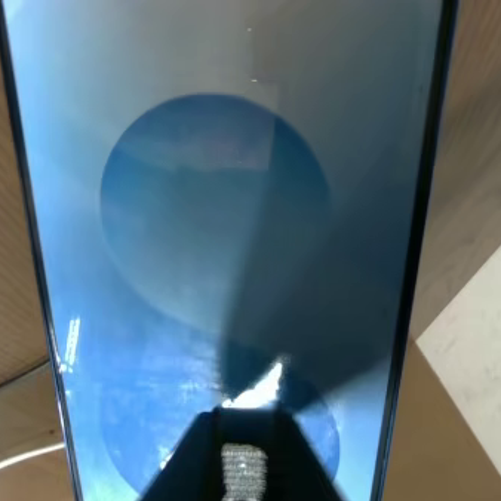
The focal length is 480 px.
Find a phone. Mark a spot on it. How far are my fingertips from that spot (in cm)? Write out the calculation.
Where the fingertips would meet: at (243, 438), depth ≈ 9.5 cm
Phone: at (226, 120), depth ≈ 8.5 cm
Ahead = object depth − fingertip depth = 8.5 − 9.5 = -1.0 cm
Right of the fingertips ≈ -0.3 cm
Down from the fingertips ≈ -6.0 cm
Total distance = √(ahead² + right² + down²) = √((-1.0)² + (-0.3)² + (-6.0)²) = 6.1 cm
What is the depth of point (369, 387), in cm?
10.5
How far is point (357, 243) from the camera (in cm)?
9.3
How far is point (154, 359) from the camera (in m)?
0.10
